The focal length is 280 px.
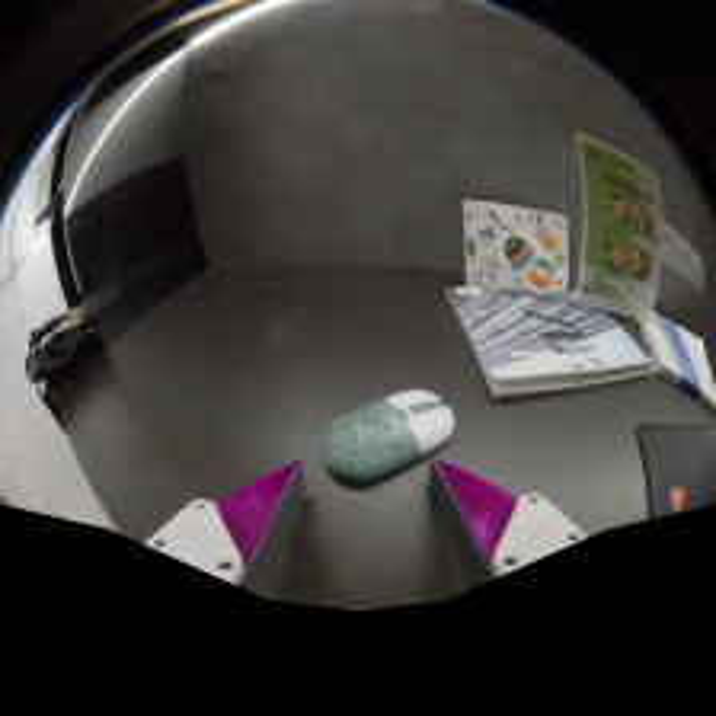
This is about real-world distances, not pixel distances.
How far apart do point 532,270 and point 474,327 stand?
8.18 inches

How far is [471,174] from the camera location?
0.379 meters

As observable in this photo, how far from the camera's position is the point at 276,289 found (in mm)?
513

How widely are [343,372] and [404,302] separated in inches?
6.99

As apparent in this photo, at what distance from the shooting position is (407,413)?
0.217 meters

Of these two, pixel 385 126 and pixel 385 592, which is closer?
pixel 385 592

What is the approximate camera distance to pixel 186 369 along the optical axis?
0.334 m

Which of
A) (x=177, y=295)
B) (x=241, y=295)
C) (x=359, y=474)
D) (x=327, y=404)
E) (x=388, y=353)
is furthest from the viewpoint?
(x=177, y=295)

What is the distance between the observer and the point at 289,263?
62.2 centimetres

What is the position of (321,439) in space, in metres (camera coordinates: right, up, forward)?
(-0.032, -0.071, 0.232)

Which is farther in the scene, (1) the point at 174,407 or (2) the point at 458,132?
(2) the point at 458,132

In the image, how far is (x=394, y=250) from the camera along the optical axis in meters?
0.521

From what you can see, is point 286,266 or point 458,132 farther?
point 286,266

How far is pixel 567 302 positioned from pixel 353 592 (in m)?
0.489

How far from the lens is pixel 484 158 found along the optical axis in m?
0.351

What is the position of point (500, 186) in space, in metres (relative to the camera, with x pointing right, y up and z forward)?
(0.247, 0.297, 0.372)

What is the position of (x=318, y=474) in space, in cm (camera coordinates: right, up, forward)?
(-3.2, -9.2, 20.4)

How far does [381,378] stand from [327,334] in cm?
11.5

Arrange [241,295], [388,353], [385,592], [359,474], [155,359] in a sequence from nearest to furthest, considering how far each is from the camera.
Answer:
[385,592] < [359,474] < [388,353] < [155,359] < [241,295]

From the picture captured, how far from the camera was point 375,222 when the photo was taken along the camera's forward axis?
499 mm

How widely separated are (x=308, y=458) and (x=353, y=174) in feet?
1.618

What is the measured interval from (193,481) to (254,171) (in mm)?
622

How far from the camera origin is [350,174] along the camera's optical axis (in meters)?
0.454
